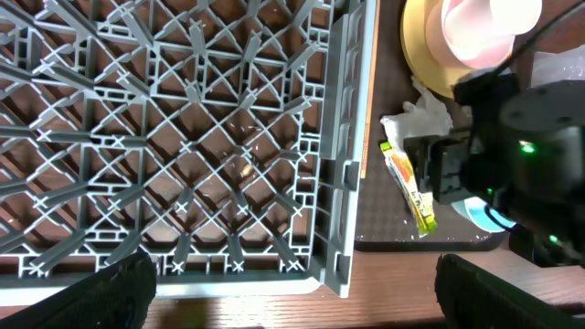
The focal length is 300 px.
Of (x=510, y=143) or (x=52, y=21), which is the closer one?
(x=510, y=143)

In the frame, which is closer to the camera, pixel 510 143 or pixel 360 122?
pixel 510 143

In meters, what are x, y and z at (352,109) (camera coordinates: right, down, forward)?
(0.058, -0.057, 0.302)

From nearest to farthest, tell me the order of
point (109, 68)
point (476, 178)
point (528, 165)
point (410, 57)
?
1. point (528, 165)
2. point (476, 178)
3. point (109, 68)
4. point (410, 57)

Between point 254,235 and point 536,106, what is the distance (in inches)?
11.61

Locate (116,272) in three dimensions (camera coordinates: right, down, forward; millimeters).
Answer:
(-48, 29, 79)

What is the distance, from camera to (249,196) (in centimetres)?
36.0

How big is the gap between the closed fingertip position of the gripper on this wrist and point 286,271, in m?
0.29

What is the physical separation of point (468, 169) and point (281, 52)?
0.776 ft

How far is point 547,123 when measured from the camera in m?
0.17

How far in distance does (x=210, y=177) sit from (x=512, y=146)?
0.29m

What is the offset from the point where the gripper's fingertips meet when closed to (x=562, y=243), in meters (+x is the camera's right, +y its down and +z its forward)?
(0.184, 0.020, 0.106)

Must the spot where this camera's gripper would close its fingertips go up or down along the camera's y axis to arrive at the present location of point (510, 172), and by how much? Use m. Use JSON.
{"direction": "up", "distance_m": 0.029}

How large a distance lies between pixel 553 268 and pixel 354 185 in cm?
47.5

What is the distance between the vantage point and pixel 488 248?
0.47 metres

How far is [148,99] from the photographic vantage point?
315 millimetres

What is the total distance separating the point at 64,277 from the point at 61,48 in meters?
0.24

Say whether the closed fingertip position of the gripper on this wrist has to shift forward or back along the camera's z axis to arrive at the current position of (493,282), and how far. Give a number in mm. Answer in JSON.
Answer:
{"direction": "back", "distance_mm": 24}

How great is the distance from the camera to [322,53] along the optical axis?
1.204 feet

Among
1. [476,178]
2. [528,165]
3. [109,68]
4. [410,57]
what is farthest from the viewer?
[410,57]

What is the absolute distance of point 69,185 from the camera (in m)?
0.31

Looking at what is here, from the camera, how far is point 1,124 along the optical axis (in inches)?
11.37

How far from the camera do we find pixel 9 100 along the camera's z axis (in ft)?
0.96

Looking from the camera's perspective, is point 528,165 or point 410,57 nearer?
point 528,165

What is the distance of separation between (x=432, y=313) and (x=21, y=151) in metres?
0.56

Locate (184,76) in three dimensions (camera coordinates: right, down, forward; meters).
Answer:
(-0.122, -0.098, 0.327)

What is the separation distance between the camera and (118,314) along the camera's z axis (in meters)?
0.08
